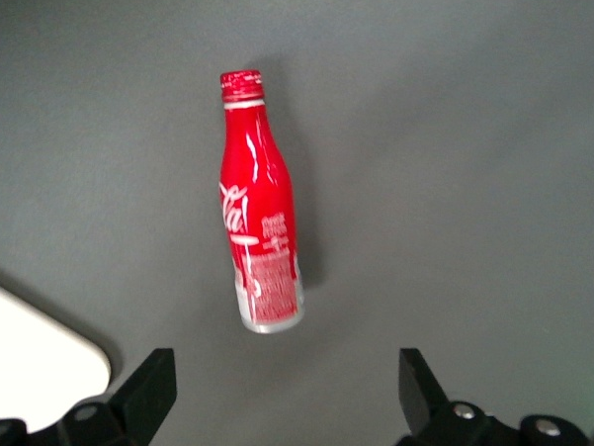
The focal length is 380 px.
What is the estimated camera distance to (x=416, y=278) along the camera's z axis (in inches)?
13.25

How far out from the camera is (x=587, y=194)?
0.32 meters

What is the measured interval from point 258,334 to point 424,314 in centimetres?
15.4

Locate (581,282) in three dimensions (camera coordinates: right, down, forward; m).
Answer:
(0.269, 0.056, 0.350)

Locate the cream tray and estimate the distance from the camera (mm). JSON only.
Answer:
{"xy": [36, 341], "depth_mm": 328}

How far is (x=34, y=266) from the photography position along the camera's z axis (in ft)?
1.02

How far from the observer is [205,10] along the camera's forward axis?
26.0 centimetres

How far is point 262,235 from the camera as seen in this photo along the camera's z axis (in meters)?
0.25

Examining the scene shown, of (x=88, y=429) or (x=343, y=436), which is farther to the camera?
(x=343, y=436)

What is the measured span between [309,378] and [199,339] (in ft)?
0.37

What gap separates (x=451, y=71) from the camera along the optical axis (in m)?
0.28

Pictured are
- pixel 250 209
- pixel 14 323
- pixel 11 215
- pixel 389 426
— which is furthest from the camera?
pixel 389 426

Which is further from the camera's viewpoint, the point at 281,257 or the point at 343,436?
the point at 343,436

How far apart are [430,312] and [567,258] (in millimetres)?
135

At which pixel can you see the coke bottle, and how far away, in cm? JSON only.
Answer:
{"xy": [260, 238], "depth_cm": 25.1}

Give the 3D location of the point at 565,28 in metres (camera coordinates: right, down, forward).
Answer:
(0.200, -0.145, 0.277)

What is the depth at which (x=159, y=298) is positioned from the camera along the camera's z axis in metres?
0.33

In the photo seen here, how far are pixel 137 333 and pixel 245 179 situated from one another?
19.0cm

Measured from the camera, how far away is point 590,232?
0.33 meters
